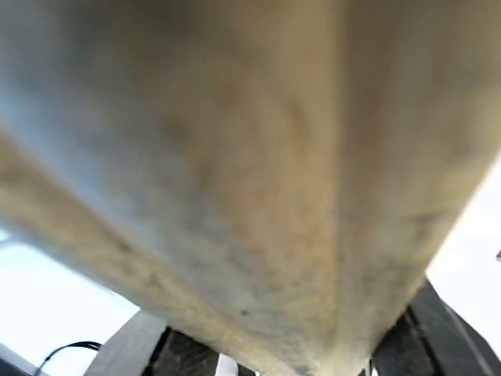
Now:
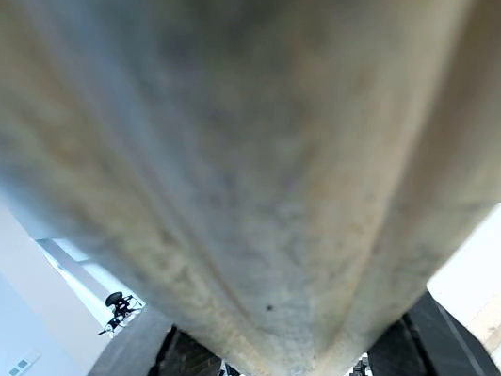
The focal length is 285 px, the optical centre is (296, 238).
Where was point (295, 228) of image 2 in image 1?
moved
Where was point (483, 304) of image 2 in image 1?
out of view
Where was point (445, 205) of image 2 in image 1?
moved
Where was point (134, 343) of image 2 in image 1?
on the gripper
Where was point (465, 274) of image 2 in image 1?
out of view
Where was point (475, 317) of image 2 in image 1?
out of view
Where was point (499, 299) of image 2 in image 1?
out of view
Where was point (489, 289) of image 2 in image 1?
out of view
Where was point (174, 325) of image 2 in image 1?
on the gripper
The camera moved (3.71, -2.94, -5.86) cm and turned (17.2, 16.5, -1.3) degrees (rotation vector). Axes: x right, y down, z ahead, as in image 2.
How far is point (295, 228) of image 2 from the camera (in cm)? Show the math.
In image 1: it moved, so can't triangulate
Estimated depth ≈ 4.5 cm
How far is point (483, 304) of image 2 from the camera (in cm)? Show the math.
In image 1: out of view, so can't triangulate
Estimated depth ≈ 38.3 cm
